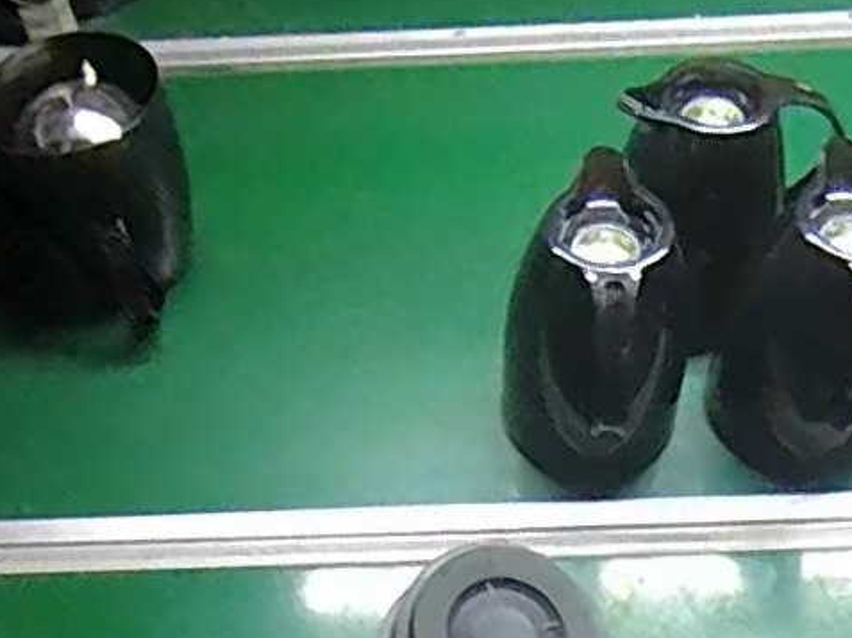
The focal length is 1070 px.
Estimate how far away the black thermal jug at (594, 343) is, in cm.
72.0
